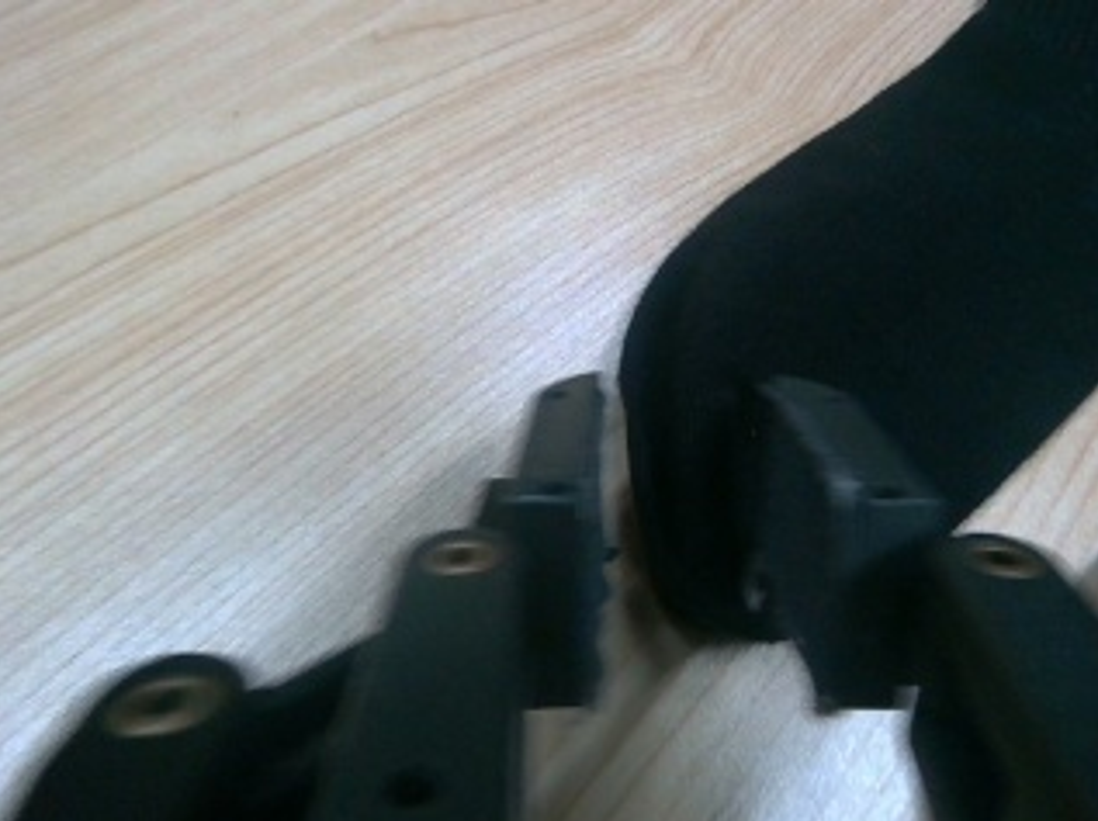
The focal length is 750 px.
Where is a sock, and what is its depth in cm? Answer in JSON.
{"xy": [943, 265], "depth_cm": 14.5}
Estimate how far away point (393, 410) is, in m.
0.123
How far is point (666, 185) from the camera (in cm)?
15.4
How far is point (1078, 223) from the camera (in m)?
0.159
